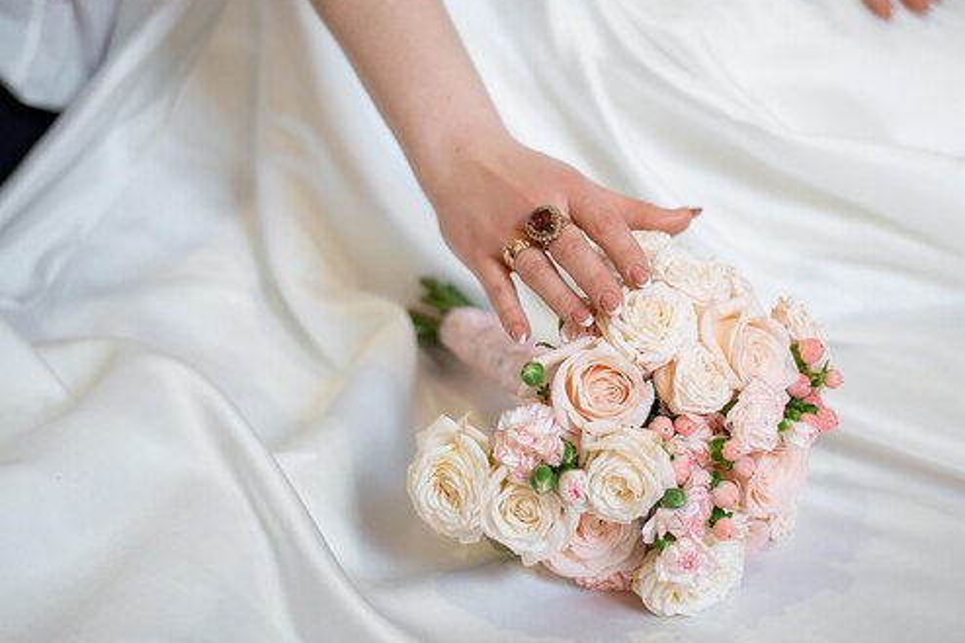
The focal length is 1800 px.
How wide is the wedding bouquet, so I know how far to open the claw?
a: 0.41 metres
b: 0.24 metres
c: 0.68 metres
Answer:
b: 0.24 metres
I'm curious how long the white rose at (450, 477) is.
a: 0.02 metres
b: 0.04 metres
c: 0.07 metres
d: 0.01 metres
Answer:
c: 0.07 metres
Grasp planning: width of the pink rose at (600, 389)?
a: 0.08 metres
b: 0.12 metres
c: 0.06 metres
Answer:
c: 0.06 metres
